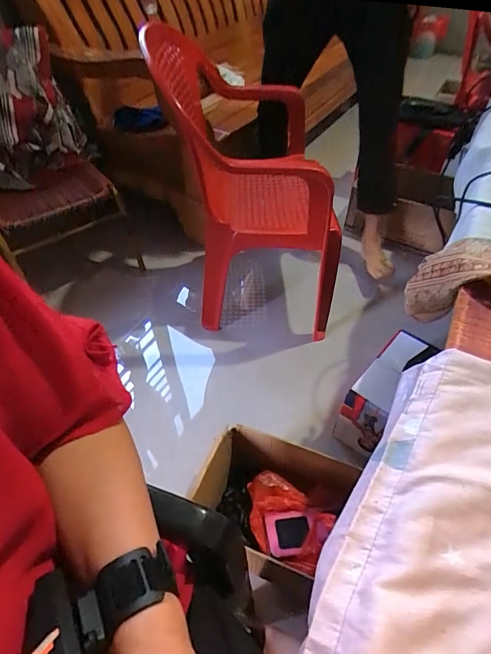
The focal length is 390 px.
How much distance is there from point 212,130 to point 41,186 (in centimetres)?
50.1

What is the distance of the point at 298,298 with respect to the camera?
1107 millimetres

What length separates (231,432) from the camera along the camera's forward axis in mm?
717

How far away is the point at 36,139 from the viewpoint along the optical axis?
1076 millimetres

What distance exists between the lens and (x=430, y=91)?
2362mm

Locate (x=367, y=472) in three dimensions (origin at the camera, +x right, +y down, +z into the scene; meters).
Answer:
(0.116, 0.138, 0.372)

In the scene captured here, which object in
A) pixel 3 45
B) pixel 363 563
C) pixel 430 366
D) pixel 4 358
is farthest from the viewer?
pixel 3 45

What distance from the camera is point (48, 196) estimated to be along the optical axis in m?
1.068

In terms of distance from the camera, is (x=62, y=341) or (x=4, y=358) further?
(x=62, y=341)

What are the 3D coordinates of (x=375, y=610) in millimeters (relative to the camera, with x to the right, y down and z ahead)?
(91, 198, 275)

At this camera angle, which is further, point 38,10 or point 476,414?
point 38,10

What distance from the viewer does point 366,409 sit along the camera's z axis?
759 millimetres

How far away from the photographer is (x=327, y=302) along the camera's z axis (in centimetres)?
103.3

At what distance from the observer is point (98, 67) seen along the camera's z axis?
1.051 metres

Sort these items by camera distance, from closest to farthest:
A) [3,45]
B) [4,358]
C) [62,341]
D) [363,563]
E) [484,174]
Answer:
[4,358], [62,341], [363,563], [484,174], [3,45]

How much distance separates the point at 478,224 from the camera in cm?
58.0

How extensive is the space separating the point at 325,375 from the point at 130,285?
671 mm

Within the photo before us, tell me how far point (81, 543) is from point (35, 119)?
1.147m

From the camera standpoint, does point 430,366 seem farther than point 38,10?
No

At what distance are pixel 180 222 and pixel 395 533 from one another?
3.582 ft

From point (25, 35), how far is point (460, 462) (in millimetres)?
1239

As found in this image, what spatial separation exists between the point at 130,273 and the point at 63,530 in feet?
3.512

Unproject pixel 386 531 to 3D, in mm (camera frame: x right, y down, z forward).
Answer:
(116, 168, 322)
